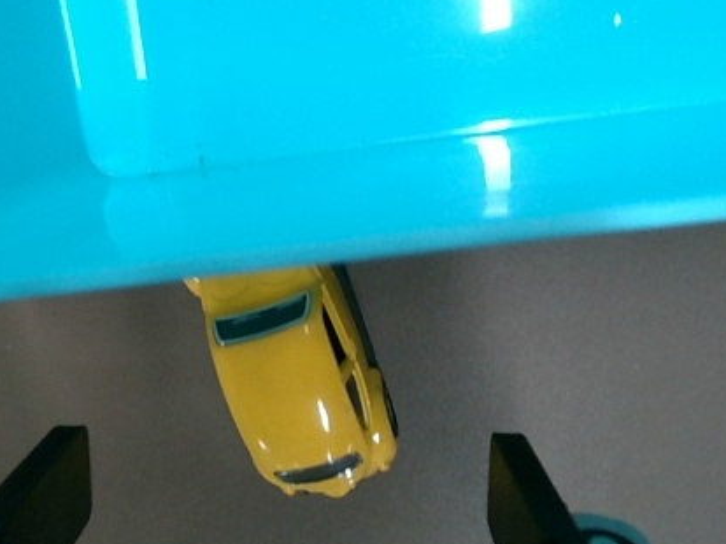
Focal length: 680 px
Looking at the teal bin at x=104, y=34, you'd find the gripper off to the right in this shot.
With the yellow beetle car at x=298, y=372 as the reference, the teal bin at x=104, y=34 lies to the left in the picture.
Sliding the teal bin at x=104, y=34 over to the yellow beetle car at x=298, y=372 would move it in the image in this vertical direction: down.
